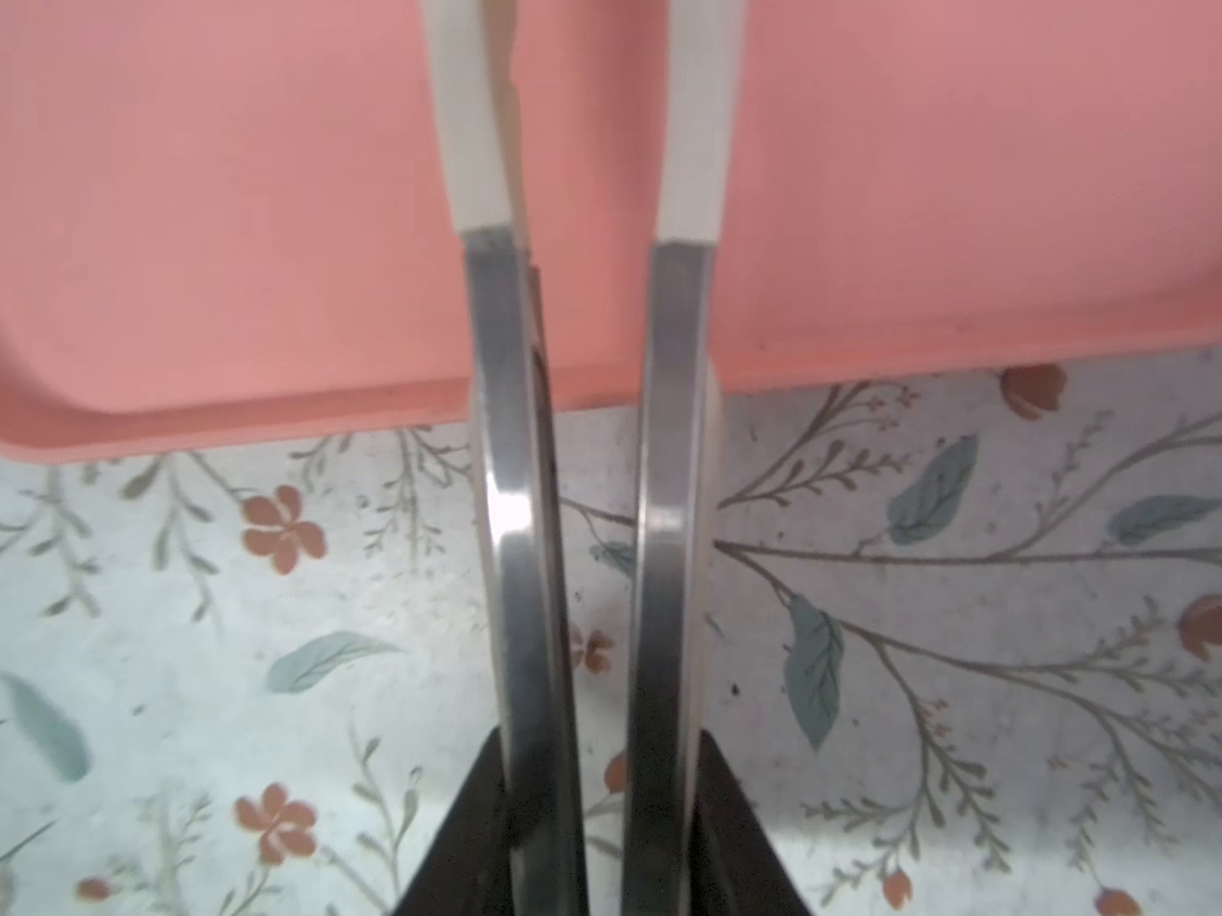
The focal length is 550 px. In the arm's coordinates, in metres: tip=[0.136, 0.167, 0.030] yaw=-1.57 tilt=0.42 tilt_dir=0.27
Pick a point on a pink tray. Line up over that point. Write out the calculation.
Pink tray: at (1045, 166)
Going straight down, the gripper lands at: (599, 761)
Offset right in the picture ≈ 0.079 m
Offset up in the picture ≈ 0.098 m
Picture right, in the arm's axes = (cos(yaw), sin(yaw)) = (cos(-1.57), sin(-1.57)) = (0.001, -1.000)
Picture up, in the arm's axes = (-sin(yaw), cos(yaw)) = (1.000, 0.001)
Move = offset right * picture right + offset up * picture up = 0.079 * (0.001, -1.000) + 0.098 * (1.000, 0.001) = (0.098, -0.079) m
New position = tip + move = (0.136, 0.167) + (0.098, -0.079) = (0.234, 0.088) m
Length of the move = sqrt(0.098^2 + (-0.079)^2) = 0.126 m
Lined up before the move (within 0.02 m)? 0.126 >= 0.02, so no
